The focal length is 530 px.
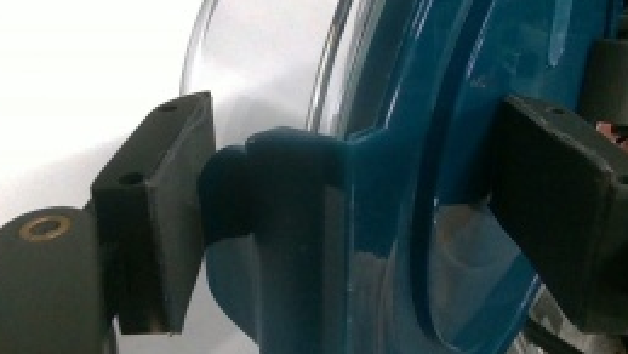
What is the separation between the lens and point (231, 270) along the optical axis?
107mm

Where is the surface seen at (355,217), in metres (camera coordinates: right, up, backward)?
(0.006, -0.006, -0.080)

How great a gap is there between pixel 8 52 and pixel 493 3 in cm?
15.3

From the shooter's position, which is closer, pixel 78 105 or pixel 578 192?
pixel 578 192

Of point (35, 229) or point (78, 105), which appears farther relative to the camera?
point (78, 105)

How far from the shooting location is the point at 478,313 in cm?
14.2

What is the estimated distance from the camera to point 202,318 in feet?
0.619

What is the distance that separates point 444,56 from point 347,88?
0.060ft

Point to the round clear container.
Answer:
(282, 10)

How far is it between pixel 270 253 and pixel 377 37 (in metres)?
0.039

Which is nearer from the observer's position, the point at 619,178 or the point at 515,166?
the point at 619,178

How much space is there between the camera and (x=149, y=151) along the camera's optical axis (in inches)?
3.30

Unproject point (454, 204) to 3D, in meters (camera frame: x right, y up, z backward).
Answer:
(0.028, -0.005, -0.103)

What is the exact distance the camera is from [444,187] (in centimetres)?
9.8

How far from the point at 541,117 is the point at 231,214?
5.9 cm

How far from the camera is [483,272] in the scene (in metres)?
0.135

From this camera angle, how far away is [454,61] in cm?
9.0

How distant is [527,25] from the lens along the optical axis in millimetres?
109
